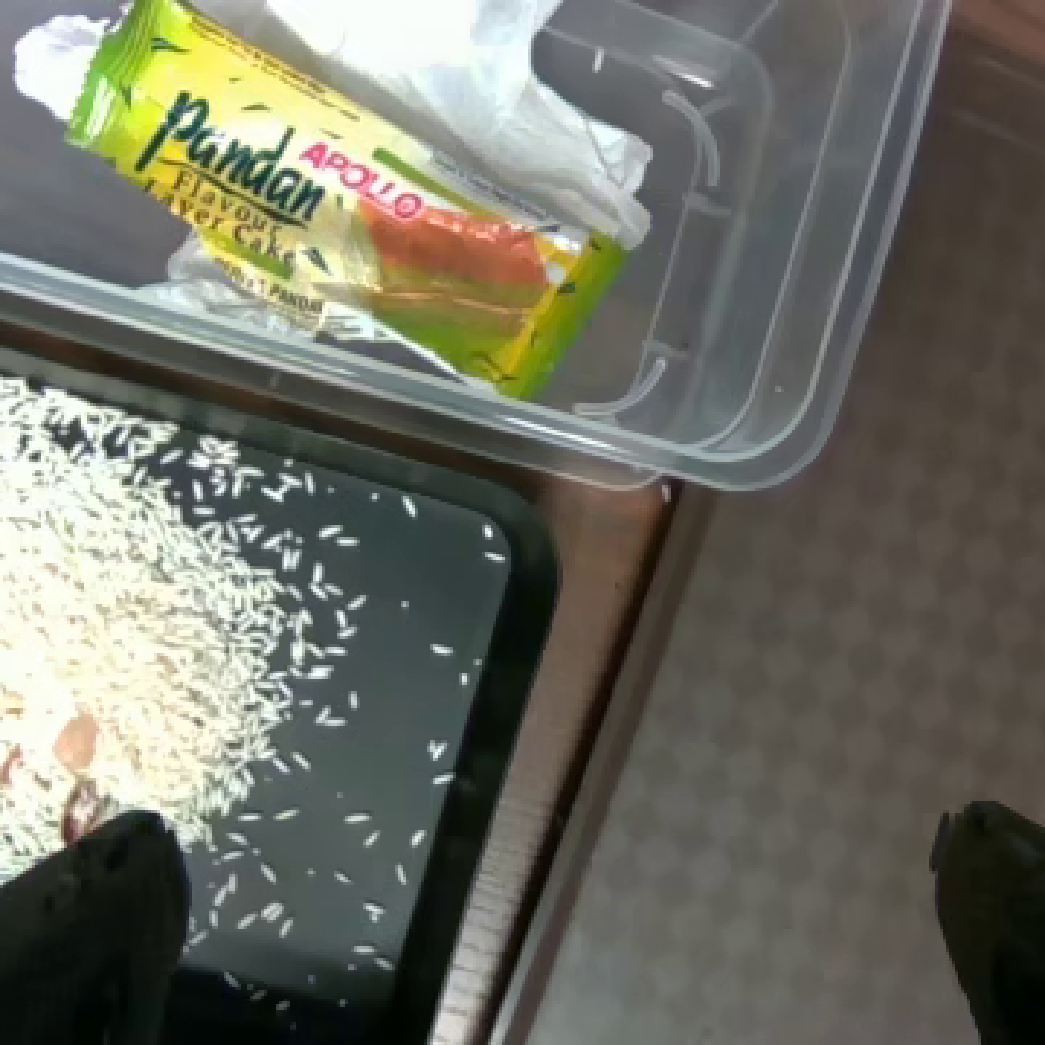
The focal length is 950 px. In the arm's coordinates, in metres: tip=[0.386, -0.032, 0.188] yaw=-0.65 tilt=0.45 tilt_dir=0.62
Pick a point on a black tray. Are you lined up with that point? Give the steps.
Black tray: pixel (460, 596)
Going straight down, the gripper lands at: (458, 617)
Gap right in the picture ≈ 0.000 m
Gap up in the picture ≈ 0.006 m
Picture right, in the arm's axes = (cos(yaw), sin(yaw)) = (cos(-0.65), sin(-0.65)) = (0.796, -0.605)
Picture up, in the arm's axes = (-sin(yaw), cos(yaw)) = (0.605, 0.796)
Move = gap right × picture right + gap up × picture up = 0.000 × (0.796, -0.605) + 0.006 × (0.605, 0.796) = (0.004, 0.005) m
Goal = tip + move = (0.386, -0.032) + (0.004, 0.005) = (0.390, -0.027) m
Length of the move = √(0.004² + 0.005²) = 0.006 m
Lined up (within 0.02 m)? 0.006 < 0.02, so yes
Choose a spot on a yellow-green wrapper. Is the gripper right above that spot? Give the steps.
Yellow-green wrapper: pixel (343, 219)
Going straight down, the gripper lands at: (458, 617)
Gap right in the picture ≈ -0.033 m
Gap up in the picture ≈ 0.109 m
Picture right, in the arm's axes = (cos(yaw), sin(yaw)) = (cos(-0.65), sin(-0.65)) = (0.796, -0.605)
Picture up, in the arm's axes = (-sin(yaw), cos(yaw)) = (0.605, 0.796)
Move = gap right × picture right + gap up × picture up = -0.033 × (0.796, -0.605) + 0.109 × (0.605, 0.796) = (0.040, 0.107) m
Goal = tip + move = (0.386, -0.032) + (0.040, 0.107) = (0.426, 0.075) m
Length of the move = √(0.040² + 0.107²) = 0.114 m
Lined up (within 0.02 m)? 0.114 ≥ 0.02, so no
